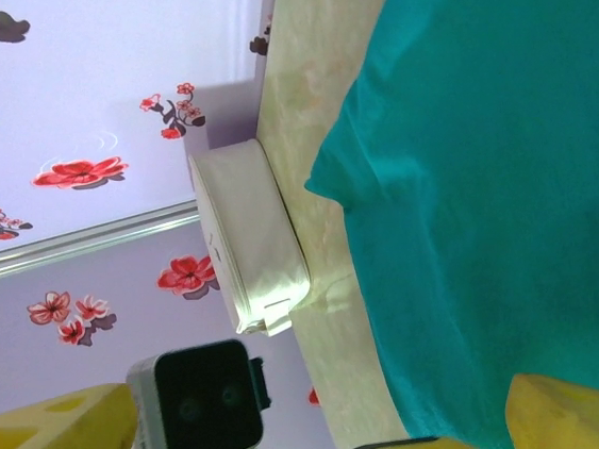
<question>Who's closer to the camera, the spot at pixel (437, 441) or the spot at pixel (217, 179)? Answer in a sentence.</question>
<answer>Weighing the spot at pixel (437, 441) against the spot at pixel (217, 179) for camera distance, the nearer is the spot at pixel (437, 441).</answer>
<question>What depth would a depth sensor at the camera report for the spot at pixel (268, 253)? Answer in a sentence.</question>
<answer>The distance between the lens and the spot at pixel (268, 253) is 493 mm.</answer>
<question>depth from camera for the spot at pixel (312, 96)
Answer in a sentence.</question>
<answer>From the lens, the spot at pixel (312, 96) is about 338 mm away.</answer>
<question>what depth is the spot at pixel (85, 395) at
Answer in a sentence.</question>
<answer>The photo places the spot at pixel (85, 395) at a depth of 84 mm.</answer>
